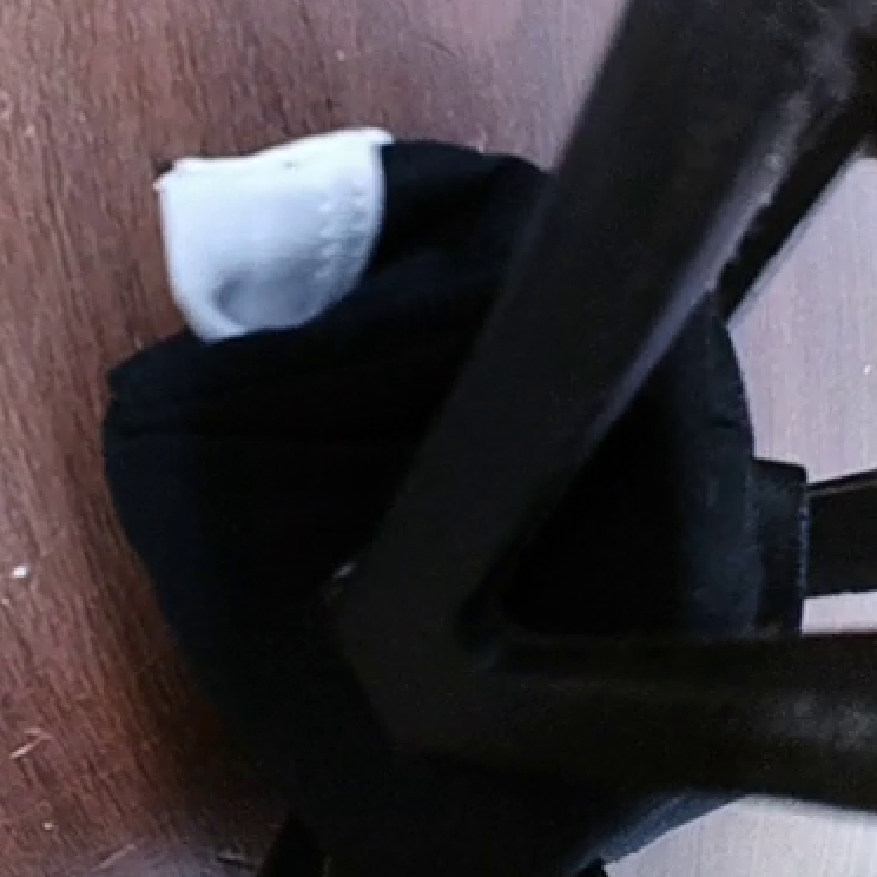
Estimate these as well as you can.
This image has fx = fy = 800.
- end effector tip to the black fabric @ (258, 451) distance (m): 0.051
